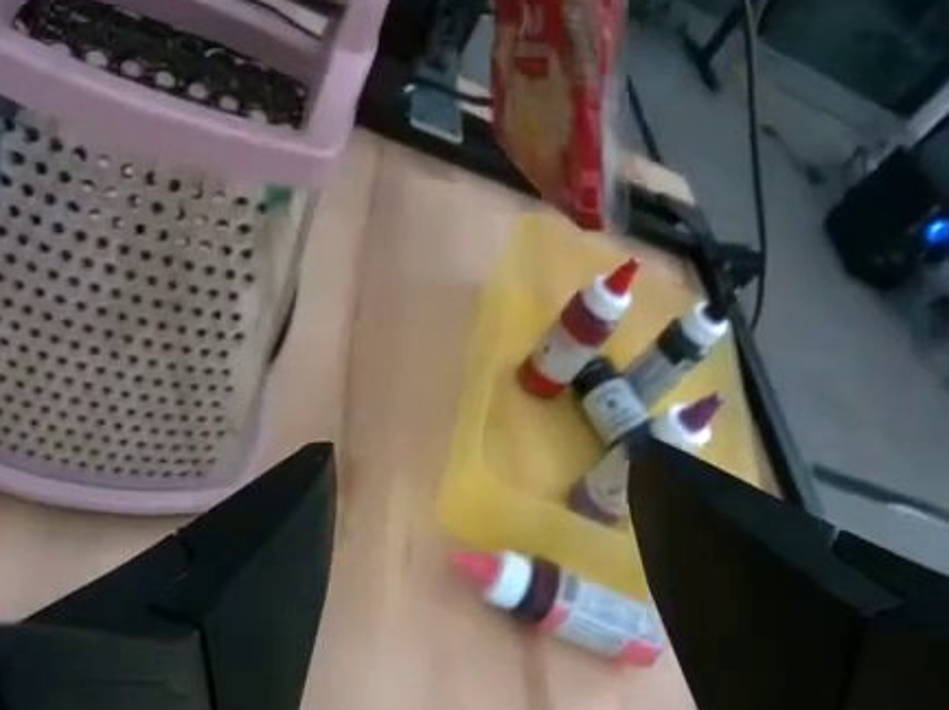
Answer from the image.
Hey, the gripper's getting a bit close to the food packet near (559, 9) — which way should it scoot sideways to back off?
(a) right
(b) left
b
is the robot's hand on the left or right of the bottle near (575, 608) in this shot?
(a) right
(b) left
b
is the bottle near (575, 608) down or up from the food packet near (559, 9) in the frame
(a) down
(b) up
a
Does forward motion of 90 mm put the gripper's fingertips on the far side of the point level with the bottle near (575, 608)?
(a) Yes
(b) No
b
